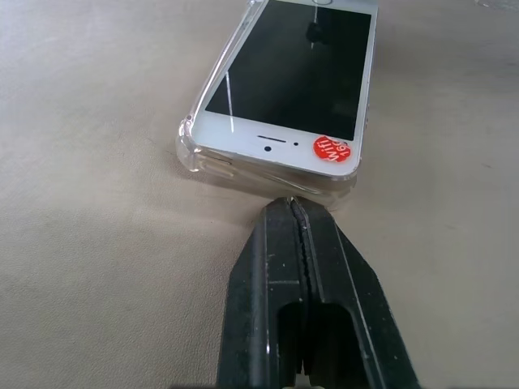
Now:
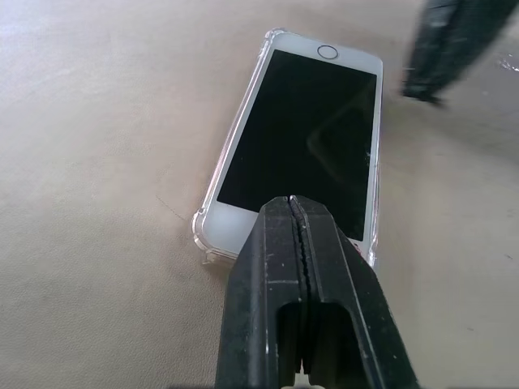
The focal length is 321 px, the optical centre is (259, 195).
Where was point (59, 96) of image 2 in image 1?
[46, 60]
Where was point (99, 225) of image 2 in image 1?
[91, 165]
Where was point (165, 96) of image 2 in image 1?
[149, 52]
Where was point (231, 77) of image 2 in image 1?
[212, 32]
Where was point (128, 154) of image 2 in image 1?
[115, 104]
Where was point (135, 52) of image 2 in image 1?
[117, 17]
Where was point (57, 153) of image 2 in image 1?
[47, 108]
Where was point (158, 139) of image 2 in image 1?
[144, 89]
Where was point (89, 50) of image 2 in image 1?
[72, 18]
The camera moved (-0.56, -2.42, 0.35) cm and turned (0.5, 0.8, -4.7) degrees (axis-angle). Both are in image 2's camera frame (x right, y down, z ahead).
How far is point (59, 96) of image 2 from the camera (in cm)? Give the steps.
Match in image 1: (46, 60)
Lens distortion: small
With the camera's turn undone = (46, 60) rotated by (-0.5, -0.8, 4.7) degrees = (52, 45)
Parallax in y = 45 - 96 = -51 px
Pixels from centre = 45 - 195 = -150 px
Depth = (focal length · move down - pixels from centre · move ahead) / parallax = (321 · (-2.42) - (-150) · 0.35) / (-51) = (-776.82 - (-52.5)) / (-51) = -724.32 / (-51) = 14.2 cm
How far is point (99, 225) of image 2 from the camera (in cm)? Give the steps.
Match in image 1: (91, 165)
Lens distortion: small
With the camera's turn undone = (91, 165) rotated by (-0.5, -0.8, 4.7) degrees = (88, 154)
Parallax in y = 154 - 225 = -71 px
Pixels from centre = 154 - 195 = -41 px
Depth = (focal length · move down - pixels from centre · move ahead) / parallax = (321 · (-2.42) - (-41) · 0.35) / (-71) = (-776.82 - (-14.35)) / (-71) = -762.47 / (-71) = 10.7 cm
